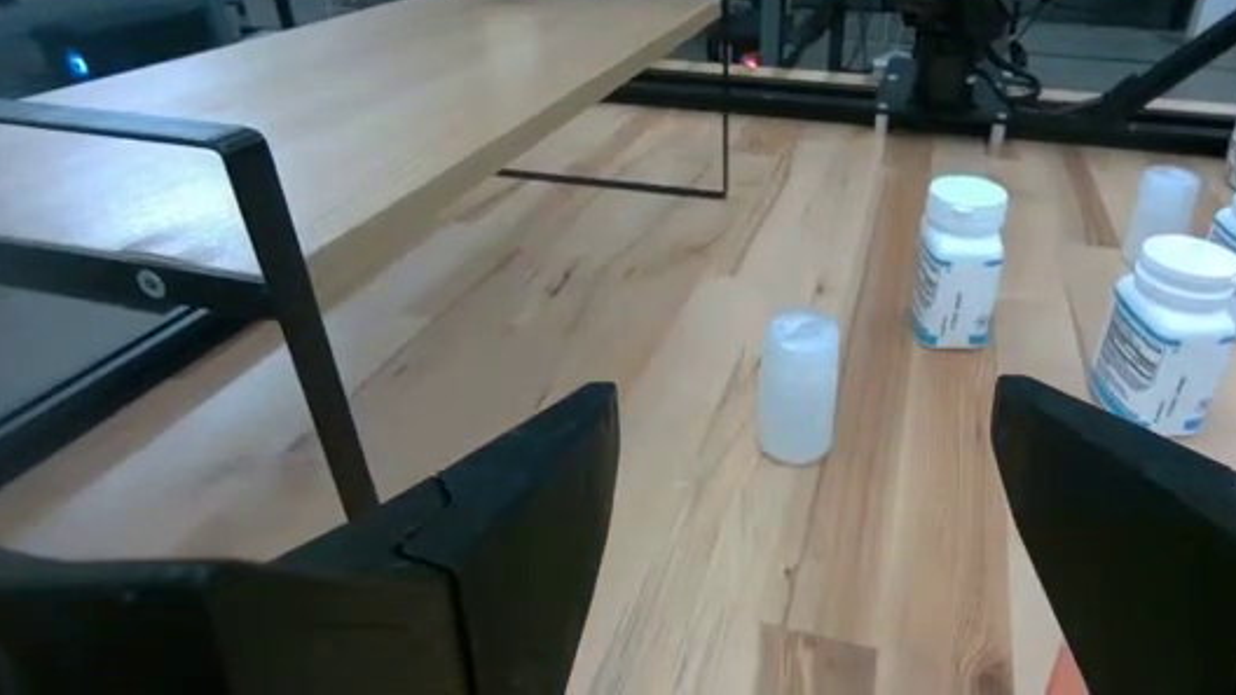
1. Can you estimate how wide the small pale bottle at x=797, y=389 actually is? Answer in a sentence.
The width of the small pale bottle at x=797, y=389 is 1.3 inches.
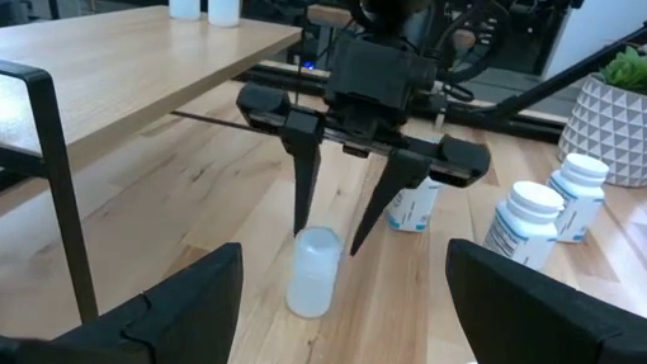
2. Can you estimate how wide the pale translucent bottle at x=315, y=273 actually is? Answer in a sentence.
The width of the pale translucent bottle at x=315, y=273 is 1.3 inches.
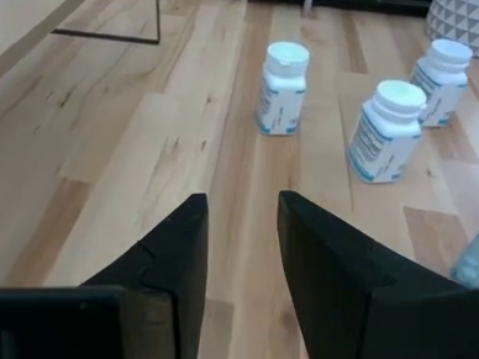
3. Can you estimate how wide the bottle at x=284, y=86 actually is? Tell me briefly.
The width of the bottle at x=284, y=86 is 1.6 inches.
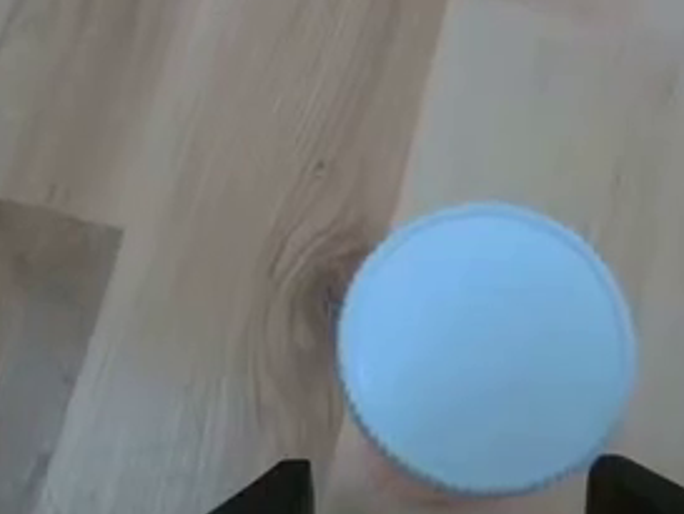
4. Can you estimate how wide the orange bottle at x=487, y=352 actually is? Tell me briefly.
The width of the orange bottle at x=487, y=352 is 1.0 inches.
